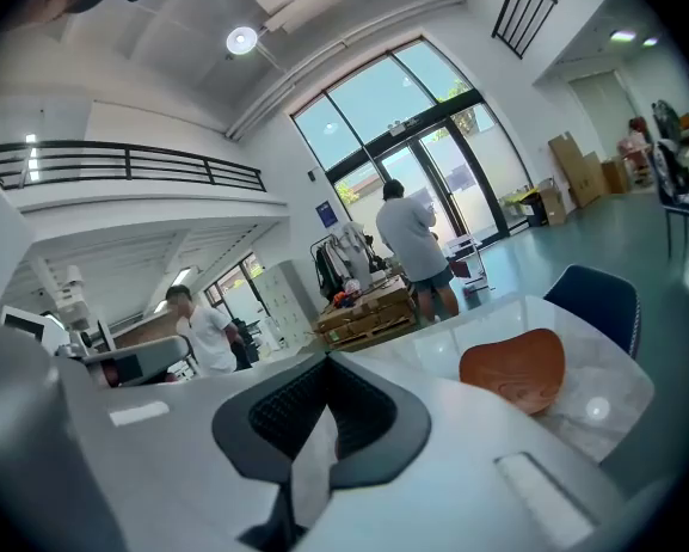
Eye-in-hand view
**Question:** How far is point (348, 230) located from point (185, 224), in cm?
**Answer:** The Euclidean distance from point (348, 230) to point (185, 224) measures 233.8 centimetres.

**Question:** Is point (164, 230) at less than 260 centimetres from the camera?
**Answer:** yes

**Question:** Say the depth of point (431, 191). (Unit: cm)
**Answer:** Relative to the camera, point (431, 191) sits at a depth of 289.2 centimetres.

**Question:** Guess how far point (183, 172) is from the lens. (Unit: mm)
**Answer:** Relative to the camera, point (183, 172) sits at a depth of 1802 millimetres.

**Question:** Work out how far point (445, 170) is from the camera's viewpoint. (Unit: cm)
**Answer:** Relative to the camera, point (445, 170) sits at a depth of 270.2 centimetres.

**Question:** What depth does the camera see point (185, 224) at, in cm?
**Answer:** The distance from the camera to point (185, 224) is 162.1 centimetres.

